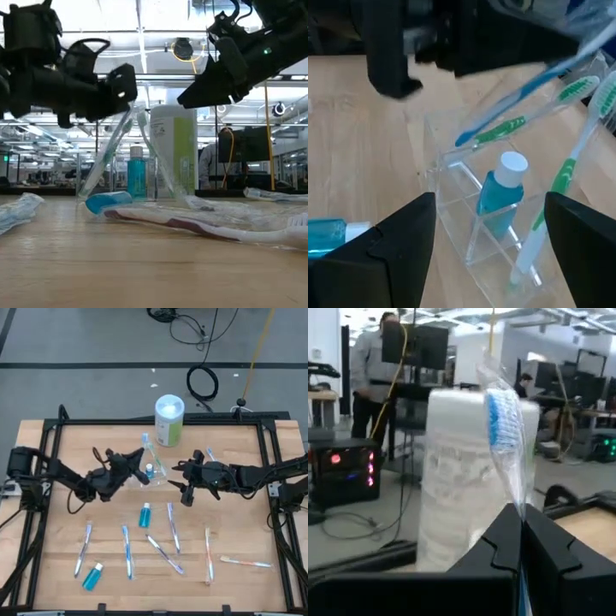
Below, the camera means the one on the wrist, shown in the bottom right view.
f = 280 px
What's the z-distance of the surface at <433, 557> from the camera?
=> 26.9 centimetres
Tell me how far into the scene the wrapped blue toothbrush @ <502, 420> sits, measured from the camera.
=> 10.9 centimetres
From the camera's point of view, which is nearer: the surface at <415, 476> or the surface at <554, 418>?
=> The surface at <415, 476>
